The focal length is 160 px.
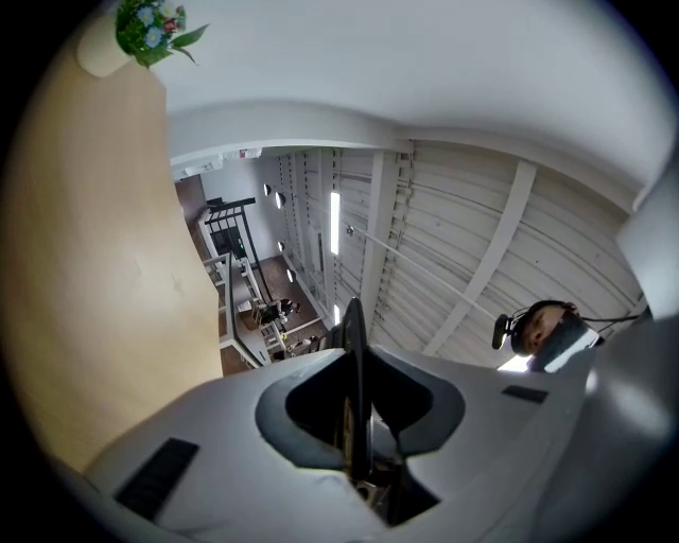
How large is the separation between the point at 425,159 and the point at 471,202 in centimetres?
74.9

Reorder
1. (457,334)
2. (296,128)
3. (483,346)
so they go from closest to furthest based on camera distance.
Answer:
(296,128), (483,346), (457,334)

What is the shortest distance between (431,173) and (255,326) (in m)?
2.427

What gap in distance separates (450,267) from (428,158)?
1389 mm

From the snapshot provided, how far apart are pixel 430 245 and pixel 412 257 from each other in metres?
0.381

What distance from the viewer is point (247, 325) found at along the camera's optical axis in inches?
42.33

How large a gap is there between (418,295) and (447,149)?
211.3 cm

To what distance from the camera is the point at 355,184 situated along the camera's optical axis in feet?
9.079

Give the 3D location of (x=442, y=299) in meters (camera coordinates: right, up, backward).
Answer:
(1.339, -0.485, -2.112)

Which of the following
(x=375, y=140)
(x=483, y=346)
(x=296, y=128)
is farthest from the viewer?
(x=483, y=346)

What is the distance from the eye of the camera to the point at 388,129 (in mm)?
1294

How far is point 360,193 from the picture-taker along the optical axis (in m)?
2.752

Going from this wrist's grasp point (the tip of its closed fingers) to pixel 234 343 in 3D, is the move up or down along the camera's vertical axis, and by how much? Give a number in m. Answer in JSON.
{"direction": "down", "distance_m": 0.402}

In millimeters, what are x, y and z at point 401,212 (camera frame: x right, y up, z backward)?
(741, 794, -2216)

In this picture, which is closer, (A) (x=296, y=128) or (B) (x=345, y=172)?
(A) (x=296, y=128)

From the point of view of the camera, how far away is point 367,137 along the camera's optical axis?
124.3 cm

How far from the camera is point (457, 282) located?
1821 millimetres

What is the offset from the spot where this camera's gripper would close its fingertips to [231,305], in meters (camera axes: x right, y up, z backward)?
(-0.838, -0.222, -0.830)

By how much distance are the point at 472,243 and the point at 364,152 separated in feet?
7.082

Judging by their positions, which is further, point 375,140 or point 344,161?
point 344,161

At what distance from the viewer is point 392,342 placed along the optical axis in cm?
352.5

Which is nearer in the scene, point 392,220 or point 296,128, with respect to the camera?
point 296,128

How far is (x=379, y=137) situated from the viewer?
1.299 m

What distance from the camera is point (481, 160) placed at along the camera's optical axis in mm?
1127

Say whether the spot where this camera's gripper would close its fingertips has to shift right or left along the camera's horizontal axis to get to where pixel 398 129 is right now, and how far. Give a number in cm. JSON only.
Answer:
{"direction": "right", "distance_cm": 49.1}

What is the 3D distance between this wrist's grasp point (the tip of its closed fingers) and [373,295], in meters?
3.387

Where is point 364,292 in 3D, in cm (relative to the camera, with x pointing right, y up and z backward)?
(28.4, -54.5, -332.9)
